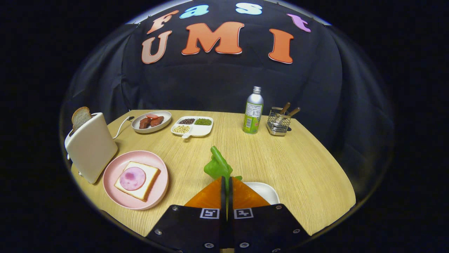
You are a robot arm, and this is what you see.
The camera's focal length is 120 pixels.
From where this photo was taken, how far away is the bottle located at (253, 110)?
41.5 cm.
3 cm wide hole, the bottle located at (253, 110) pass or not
No.
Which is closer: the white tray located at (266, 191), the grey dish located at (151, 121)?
The white tray.
